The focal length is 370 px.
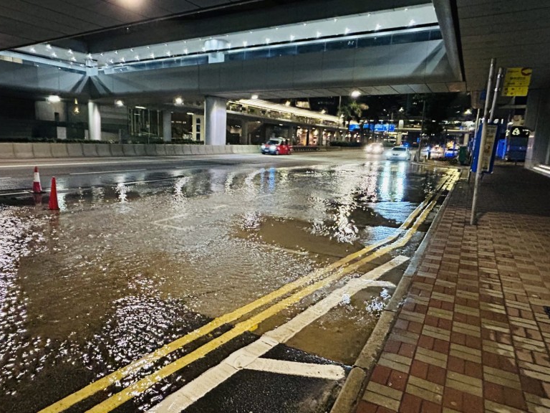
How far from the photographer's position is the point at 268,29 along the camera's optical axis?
85.9 feet

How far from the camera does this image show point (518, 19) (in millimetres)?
11287

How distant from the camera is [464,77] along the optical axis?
2147cm

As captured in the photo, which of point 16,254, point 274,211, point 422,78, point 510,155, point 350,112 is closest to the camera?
point 16,254

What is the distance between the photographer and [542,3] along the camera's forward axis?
10120 millimetres

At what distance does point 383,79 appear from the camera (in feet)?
78.3

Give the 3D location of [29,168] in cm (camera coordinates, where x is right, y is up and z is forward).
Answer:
(-1102, 169, 1557)

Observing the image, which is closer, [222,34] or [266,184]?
[266,184]

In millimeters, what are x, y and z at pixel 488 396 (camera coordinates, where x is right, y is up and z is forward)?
(1440, -1297, 2657)

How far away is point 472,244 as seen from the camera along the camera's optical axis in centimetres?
659

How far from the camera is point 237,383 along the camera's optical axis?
2.68 metres

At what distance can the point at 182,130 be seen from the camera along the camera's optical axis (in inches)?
2250

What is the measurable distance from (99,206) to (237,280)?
5.50 m

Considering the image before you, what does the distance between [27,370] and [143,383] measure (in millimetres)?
915

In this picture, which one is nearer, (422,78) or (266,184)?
(266,184)

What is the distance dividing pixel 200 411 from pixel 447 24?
13.3m

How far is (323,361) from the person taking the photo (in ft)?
10.0

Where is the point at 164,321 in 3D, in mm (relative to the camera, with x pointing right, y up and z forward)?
(-1082, -1117, 3500)

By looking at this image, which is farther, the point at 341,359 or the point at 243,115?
the point at 243,115

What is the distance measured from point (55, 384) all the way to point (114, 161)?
21.1 metres

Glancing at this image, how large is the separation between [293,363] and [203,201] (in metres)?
7.22

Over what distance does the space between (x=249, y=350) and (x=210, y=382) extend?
1.70ft

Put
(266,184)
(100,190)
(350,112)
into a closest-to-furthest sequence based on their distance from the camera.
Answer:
(100,190) → (266,184) → (350,112)
